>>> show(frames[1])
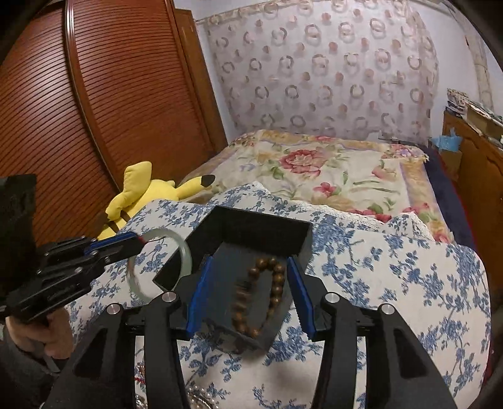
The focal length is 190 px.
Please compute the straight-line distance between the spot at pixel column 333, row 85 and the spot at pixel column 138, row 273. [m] That's roughly 1.967 m.
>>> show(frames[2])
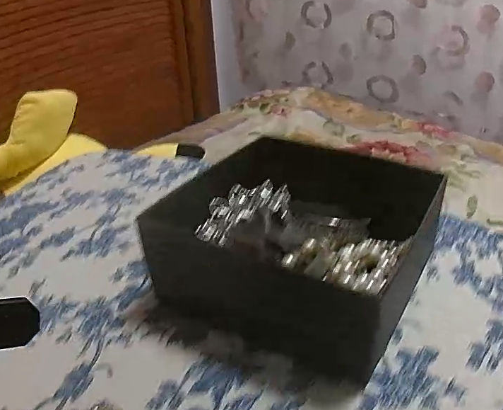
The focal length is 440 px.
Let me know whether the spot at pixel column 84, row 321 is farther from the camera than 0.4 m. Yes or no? no
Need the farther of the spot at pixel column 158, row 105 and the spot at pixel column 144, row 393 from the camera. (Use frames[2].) the spot at pixel column 158, row 105
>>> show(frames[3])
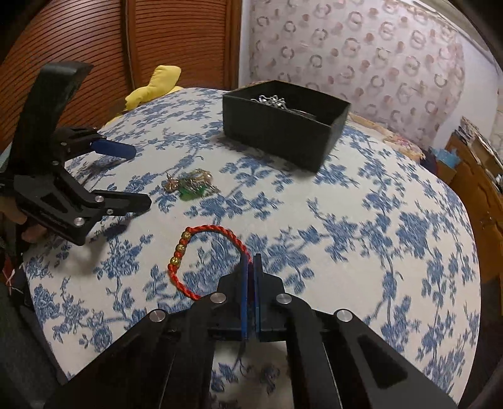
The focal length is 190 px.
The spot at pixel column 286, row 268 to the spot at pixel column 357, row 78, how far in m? Close to 2.081 m.
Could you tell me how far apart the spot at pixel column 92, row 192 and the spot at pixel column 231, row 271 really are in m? Around 0.120 m, point to point.
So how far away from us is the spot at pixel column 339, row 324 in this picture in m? Roughly 0.060 m from the viewpoint.
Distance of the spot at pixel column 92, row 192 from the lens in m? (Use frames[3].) It's 0.109 m away.
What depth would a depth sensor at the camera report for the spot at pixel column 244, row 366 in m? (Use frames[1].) The spot at pixel column 244, row 366 sits about 0.143 m away.
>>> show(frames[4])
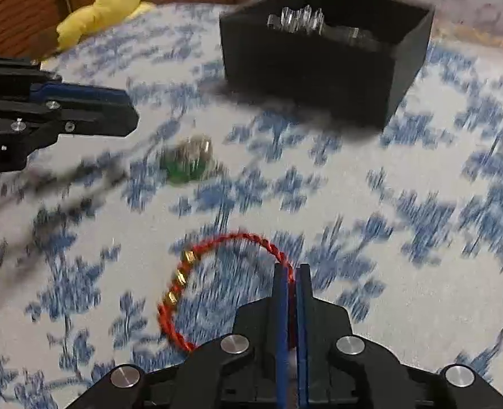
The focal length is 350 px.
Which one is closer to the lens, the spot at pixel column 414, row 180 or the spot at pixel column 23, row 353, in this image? The spot at pixel column 23, row 353 sits closer.
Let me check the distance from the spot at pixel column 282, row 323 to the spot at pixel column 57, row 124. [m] I'd say 0.130 m.
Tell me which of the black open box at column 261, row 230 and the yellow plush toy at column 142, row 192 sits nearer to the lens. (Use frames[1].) Closer: the black open box
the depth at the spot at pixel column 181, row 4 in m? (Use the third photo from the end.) 1.266 m, roughly.
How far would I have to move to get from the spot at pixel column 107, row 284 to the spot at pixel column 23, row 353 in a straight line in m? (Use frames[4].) The distance is about 0.059 m.
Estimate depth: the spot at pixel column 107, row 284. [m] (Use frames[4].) It's about 0.154 m away.
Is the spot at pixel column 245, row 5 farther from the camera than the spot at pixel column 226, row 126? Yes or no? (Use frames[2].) yes
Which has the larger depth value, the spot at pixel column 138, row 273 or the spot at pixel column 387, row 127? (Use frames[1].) The spot at pixel column 387, row 127 is farther.
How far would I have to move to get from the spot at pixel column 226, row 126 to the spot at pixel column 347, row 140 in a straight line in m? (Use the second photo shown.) Just about 0.344 m.
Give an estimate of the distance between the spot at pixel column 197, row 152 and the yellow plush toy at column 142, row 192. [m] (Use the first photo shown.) About 0.681 m, straight-line.
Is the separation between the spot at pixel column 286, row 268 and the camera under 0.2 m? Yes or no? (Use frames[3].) yes
